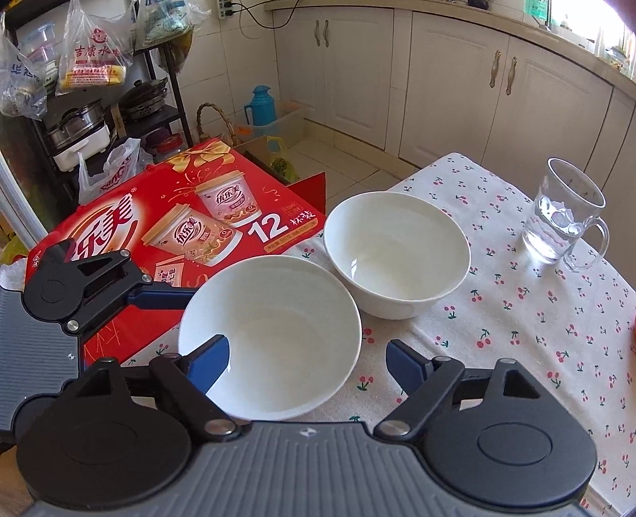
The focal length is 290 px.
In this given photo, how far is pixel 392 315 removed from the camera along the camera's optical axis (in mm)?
200

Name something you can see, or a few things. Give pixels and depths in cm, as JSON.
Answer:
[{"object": "red gift box", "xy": [178, 222], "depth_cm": 35.0}]

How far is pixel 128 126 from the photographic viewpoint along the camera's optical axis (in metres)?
0.946

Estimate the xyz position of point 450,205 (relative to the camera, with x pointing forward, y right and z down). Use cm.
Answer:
(30.9, 16.6, -7.9)

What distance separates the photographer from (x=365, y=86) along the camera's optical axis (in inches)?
43.66

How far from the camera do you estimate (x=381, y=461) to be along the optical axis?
4.3cm

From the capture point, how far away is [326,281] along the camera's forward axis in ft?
0.571

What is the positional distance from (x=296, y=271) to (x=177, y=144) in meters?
1.176

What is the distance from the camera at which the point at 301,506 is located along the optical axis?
0.034 metres

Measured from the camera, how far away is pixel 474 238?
275mm

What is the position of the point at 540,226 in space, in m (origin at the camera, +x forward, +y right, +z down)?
(0.238, 0.245, -0.049)

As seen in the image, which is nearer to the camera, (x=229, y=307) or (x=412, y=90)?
(x=229, y=307)

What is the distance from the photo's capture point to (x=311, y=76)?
4.236 feet

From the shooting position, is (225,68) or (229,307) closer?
(229,307)

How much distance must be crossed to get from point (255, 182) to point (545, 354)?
0.395 meters

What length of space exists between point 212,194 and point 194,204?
0.095ft

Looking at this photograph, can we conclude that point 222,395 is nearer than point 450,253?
Yes

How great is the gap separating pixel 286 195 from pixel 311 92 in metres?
1.319
